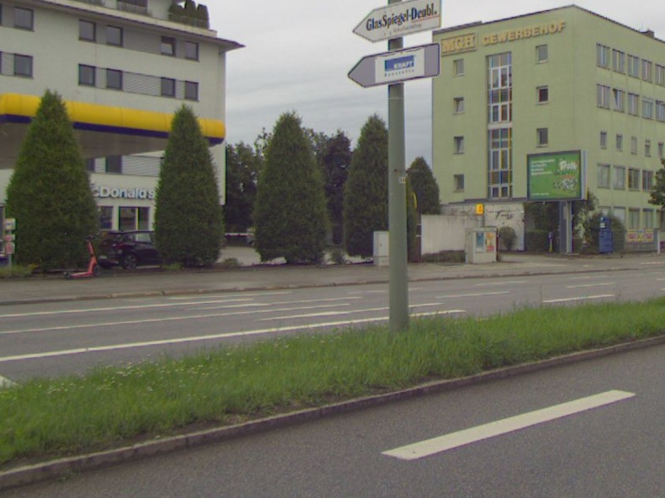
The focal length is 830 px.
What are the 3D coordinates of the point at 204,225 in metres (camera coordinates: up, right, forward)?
(0.81, -4.38, 29.02)

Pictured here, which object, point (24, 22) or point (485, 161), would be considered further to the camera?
point (485, 161)

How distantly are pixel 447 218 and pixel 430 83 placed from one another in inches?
998

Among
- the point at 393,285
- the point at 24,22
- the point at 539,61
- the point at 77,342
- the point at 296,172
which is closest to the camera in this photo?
the point at 393,285

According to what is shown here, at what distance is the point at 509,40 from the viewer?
6897 cm

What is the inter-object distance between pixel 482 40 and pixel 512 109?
22.2ft

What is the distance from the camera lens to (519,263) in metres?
34.0

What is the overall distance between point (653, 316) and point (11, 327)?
9.05m

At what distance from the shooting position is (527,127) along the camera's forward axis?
222ft

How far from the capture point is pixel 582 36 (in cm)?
6618

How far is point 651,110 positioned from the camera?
2961 inches

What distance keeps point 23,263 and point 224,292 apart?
861 cm

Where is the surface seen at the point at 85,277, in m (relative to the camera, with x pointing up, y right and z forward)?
(-0.71, -6.71, 23.34)

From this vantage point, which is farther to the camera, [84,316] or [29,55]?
[29,55]

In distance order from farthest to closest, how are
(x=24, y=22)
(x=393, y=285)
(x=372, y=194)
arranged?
(x=24, y=22) → (x=372, y=194) → (x=393, y=285)

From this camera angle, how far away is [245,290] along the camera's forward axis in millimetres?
20077

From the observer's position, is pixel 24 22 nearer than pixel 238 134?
Yes

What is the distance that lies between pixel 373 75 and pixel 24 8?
1948 inches

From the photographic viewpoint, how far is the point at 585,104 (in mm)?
66633

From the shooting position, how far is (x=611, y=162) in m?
70.3

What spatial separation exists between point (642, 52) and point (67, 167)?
6254 centimetres

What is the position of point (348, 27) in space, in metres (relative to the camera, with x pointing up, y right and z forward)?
(2.27, 0.18, 8.74)

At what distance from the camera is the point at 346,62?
8.76 m
